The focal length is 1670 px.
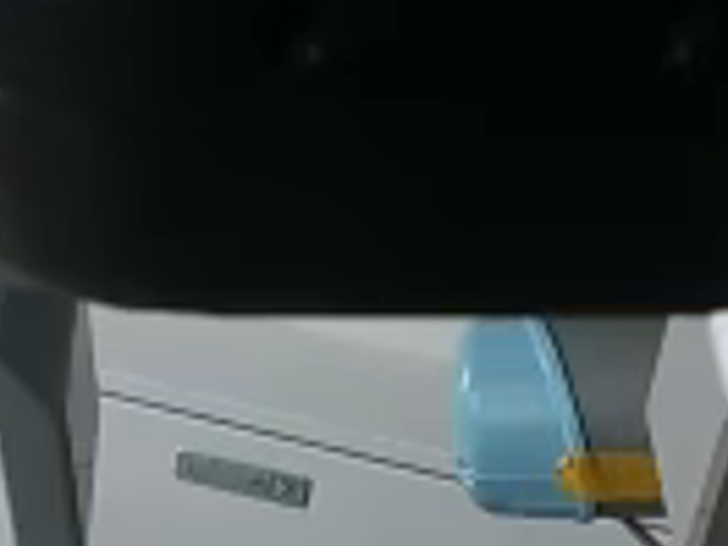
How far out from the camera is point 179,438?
1391mm

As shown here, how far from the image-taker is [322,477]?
4.532 ft

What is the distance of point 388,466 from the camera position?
1.371m

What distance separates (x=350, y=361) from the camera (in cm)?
156.2

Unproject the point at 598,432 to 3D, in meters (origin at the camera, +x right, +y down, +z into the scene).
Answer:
(0.077, 0.052, 0.551)

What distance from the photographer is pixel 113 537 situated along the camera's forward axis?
142.5 centimetres

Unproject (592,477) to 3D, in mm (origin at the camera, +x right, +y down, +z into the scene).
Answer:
(75, 67, 552)

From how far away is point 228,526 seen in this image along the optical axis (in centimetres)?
140.5

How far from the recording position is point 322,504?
1.388 m

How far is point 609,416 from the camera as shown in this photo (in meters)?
0.553

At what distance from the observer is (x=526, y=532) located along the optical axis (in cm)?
137.0
